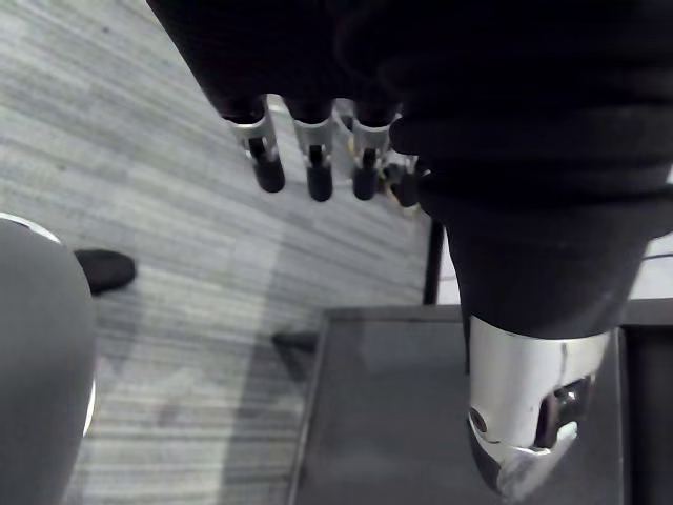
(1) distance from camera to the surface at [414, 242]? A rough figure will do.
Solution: approximately 96 centimetres
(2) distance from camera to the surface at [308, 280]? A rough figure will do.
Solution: approximately 73 centimetres
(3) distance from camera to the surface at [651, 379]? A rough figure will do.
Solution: approximately 17 centimetres
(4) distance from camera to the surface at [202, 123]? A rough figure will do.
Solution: approximately 64 centimetres
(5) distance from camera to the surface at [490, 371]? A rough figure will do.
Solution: approximately 7 centimetres
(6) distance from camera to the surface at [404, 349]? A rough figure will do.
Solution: approximately 32 centimetres
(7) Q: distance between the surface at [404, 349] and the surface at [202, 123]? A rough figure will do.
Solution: approximately 60 centimetres
